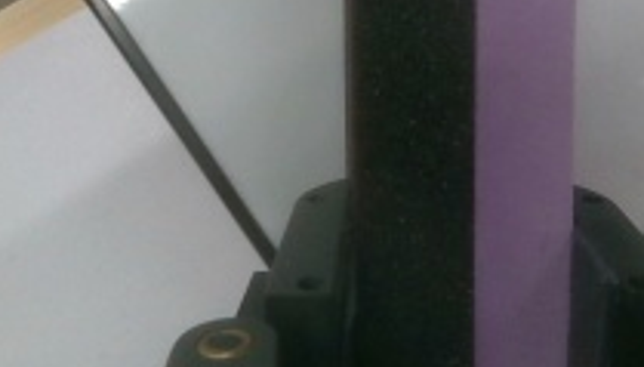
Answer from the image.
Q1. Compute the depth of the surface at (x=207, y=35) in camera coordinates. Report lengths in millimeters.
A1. Roughly 131 mm

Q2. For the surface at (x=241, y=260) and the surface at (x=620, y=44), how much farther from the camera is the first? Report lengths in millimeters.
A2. Roughly 77 mm

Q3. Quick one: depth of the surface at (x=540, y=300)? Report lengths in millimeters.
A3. Roughly 78 mm

